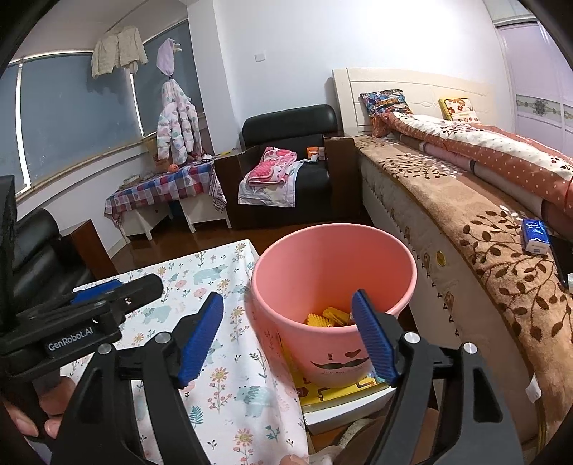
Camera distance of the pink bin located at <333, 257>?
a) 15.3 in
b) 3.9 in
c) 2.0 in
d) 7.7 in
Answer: a
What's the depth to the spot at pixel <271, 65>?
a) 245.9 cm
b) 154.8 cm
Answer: b
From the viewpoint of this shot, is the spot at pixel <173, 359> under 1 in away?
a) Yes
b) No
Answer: b
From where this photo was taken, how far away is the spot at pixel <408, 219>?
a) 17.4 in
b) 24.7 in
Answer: b
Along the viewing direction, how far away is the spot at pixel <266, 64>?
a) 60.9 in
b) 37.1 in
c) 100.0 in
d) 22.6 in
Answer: a
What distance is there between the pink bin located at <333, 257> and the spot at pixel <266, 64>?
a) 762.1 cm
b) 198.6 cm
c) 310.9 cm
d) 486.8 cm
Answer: b
